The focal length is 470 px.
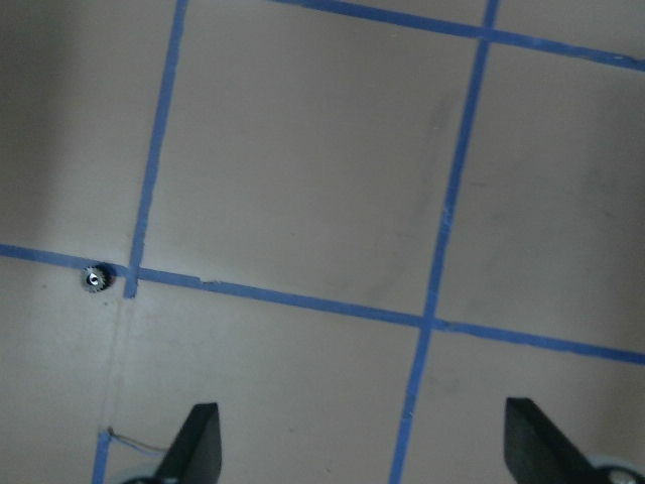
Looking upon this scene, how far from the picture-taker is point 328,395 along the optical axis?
1.288 feet

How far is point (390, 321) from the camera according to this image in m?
0.389

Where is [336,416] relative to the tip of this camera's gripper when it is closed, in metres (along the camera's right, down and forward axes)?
(-0.002, 0.089, 0.234)

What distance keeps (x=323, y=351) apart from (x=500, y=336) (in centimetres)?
14.8

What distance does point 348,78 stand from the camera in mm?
377

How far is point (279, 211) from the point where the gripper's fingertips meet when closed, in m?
0.242

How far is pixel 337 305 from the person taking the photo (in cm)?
38.8

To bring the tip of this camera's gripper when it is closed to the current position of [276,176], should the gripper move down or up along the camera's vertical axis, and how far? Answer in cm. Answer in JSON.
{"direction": "up", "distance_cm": 11.1}

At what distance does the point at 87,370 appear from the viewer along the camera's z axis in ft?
1.276

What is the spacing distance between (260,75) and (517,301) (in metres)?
0.280

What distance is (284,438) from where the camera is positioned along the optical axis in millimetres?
394

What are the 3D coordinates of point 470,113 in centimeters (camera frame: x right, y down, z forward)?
(11.8, -10.4, 38.0)

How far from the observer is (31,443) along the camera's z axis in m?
0.393

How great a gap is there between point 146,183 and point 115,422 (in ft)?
0.664

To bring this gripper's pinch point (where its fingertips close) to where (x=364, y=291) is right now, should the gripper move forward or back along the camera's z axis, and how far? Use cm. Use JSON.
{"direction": "forward", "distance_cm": 22.7}

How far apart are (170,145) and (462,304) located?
27.1 centimetres

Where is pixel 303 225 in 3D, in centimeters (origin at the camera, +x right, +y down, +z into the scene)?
(-1.7, -1.4, 38.4)

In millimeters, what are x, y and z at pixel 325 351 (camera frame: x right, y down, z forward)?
(0, 91, 390)

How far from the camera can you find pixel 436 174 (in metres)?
0.382

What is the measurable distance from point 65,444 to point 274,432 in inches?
6.97

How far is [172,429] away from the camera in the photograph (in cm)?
39.3

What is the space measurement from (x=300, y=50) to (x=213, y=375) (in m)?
0.275
